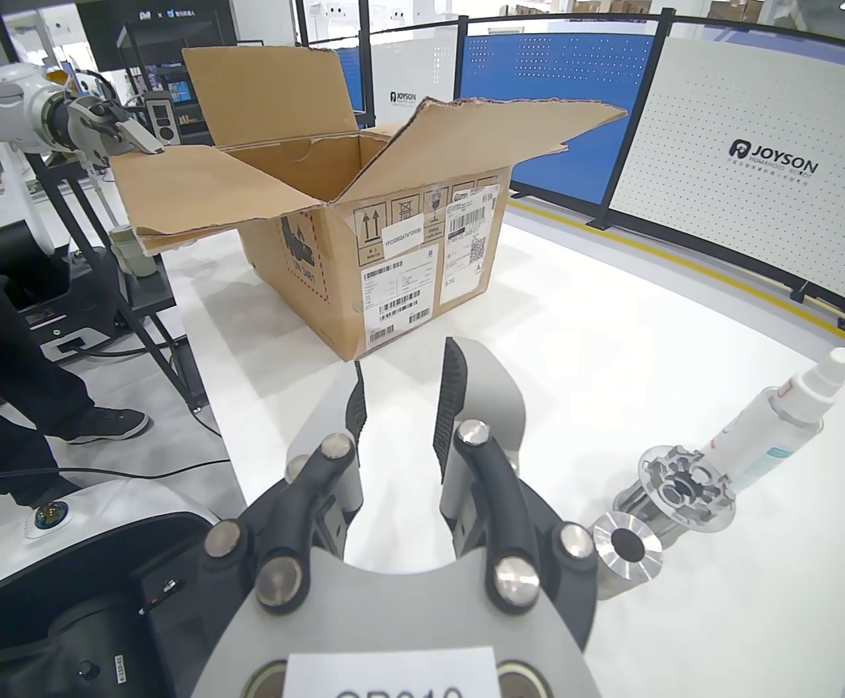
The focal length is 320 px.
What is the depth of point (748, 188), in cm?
156.3
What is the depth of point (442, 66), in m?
2.492
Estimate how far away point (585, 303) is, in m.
0.414
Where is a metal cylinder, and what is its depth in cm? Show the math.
Position in the image: (626, 549)
Edges: (624, 513), (631, 587)
Size in the image = sqrt((631 - 624)^2 + (587 - 513)^2) = 74 px
Real size ≈ 3.7 cm
Distance = focal length * real size / size in the image = 320 * 3.7 / 74 = 16.0 cm
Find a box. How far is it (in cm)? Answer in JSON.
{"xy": [395, 263], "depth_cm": 29.5}
